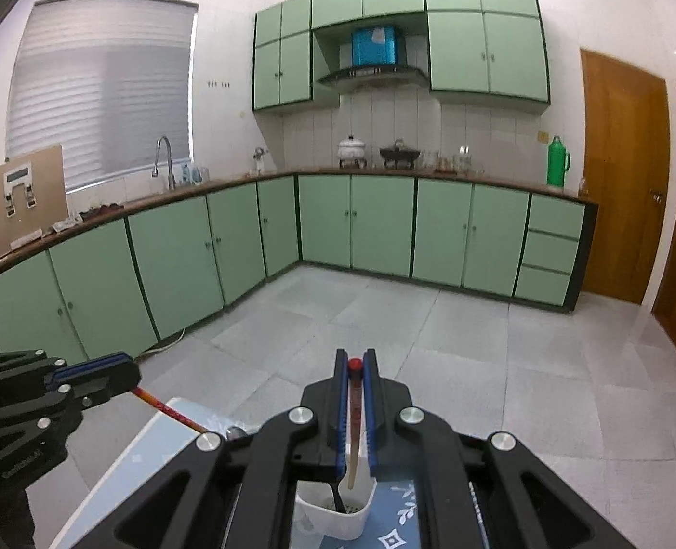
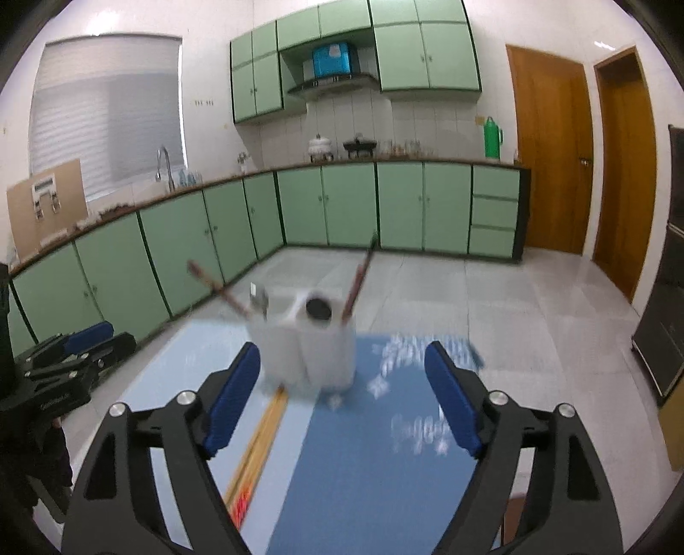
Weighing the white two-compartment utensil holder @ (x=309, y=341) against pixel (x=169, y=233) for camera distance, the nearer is the white two-compartment utensil holder @ (x=309, y=341).
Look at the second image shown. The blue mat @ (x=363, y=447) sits 0.3m from the camera.
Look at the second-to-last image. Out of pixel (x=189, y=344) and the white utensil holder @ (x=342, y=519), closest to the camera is the white utensil holder @ (x=342, y=519).
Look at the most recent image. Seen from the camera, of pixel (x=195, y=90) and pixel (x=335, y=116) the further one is pixel (x=335, y=116).
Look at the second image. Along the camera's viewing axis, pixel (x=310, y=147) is 2.2m out.
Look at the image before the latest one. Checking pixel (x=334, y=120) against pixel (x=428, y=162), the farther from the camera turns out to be pixel (x=334, y=120).
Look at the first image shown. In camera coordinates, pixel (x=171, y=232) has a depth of 1.4m.
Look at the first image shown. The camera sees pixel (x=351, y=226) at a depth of 2.1m.
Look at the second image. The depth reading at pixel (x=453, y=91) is 1.5m.
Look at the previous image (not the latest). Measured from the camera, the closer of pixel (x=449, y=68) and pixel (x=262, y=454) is pixel (x=262, y=454).
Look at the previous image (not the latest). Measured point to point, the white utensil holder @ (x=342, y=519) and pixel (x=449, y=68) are 2.1m apart.
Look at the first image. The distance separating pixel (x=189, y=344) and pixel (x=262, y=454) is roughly 1.7m.
